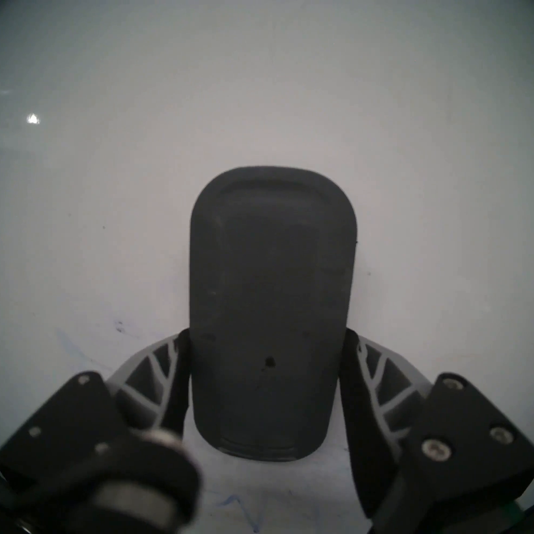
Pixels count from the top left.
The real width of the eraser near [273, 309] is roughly 5.8 cm.
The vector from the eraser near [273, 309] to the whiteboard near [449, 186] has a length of 8.7 cm.
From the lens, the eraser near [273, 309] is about 9.1 cm away.
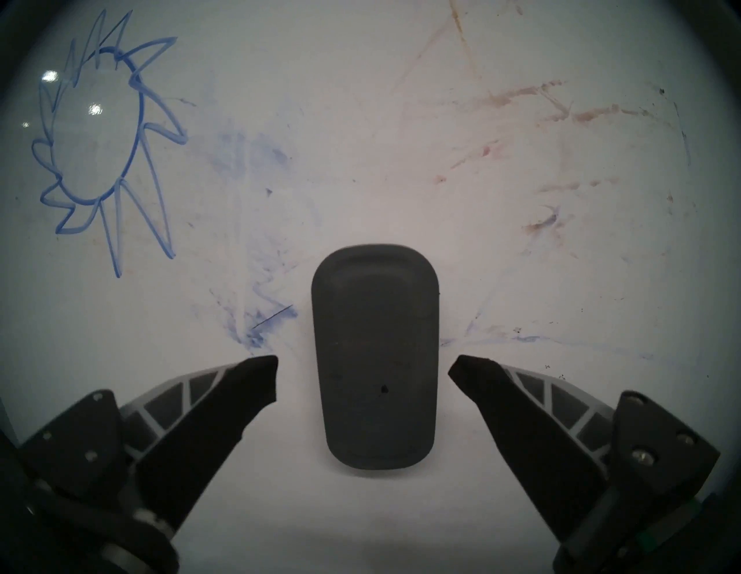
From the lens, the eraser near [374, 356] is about 13.2 cm away.
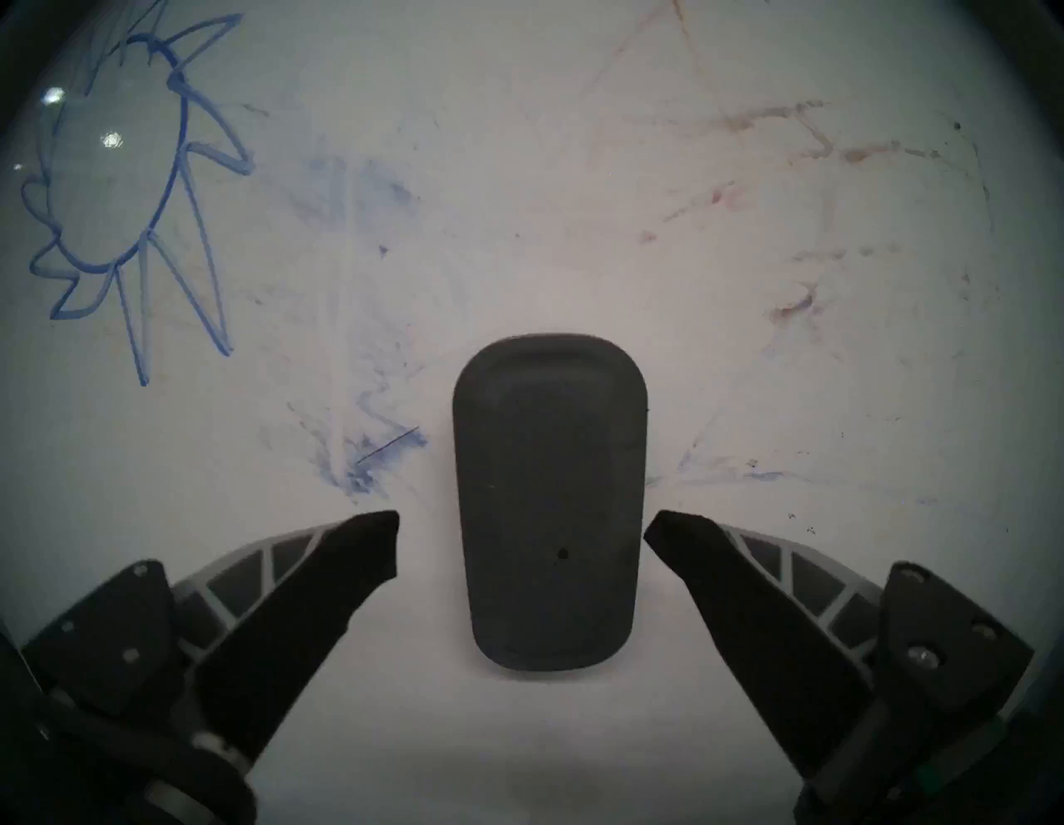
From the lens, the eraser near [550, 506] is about 12.5 cm away.
